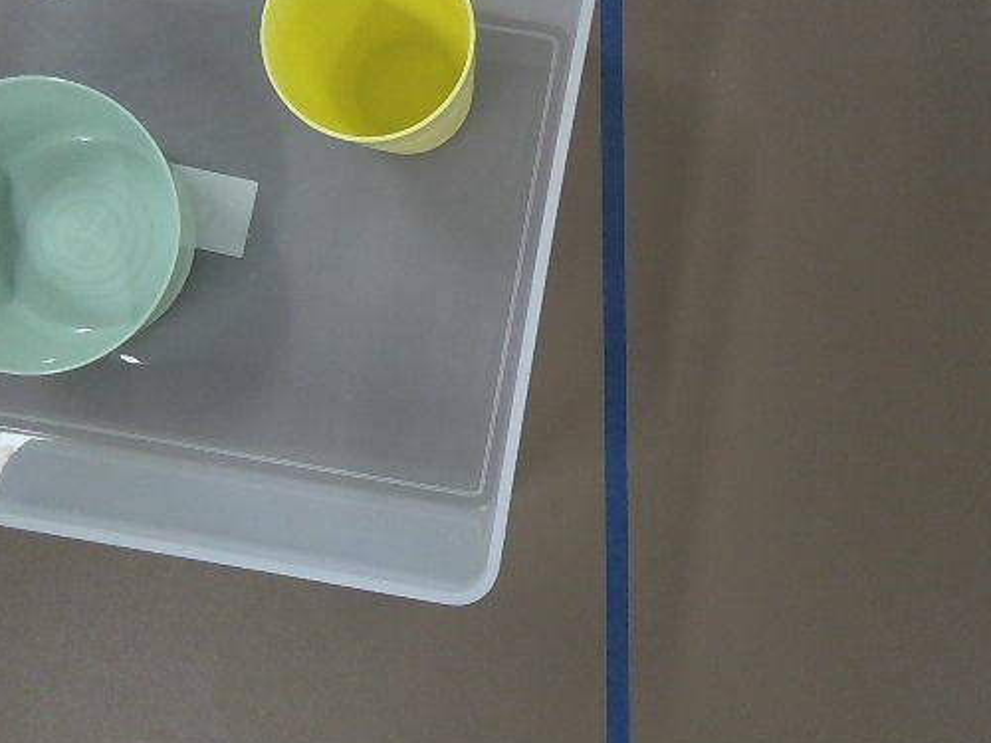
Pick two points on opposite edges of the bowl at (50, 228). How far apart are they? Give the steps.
Actual size ≈ 11.8 cm
Edges: (62, 80), (62, 371)
Size in pixels = 371 - 80 = 291 px
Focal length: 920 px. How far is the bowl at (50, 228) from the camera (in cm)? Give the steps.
Distance = focal length * actual size / size in pixels = 920 * 11.8 / 291 = 37.3 cm
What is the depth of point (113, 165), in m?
0.413
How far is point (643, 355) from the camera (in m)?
0.411
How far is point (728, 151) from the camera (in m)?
0.410
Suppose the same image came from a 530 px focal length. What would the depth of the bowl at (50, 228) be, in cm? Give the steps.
Distance = focal length * actual size / size in pixels = 530 * 11.8 / 291 = 21.5 cm
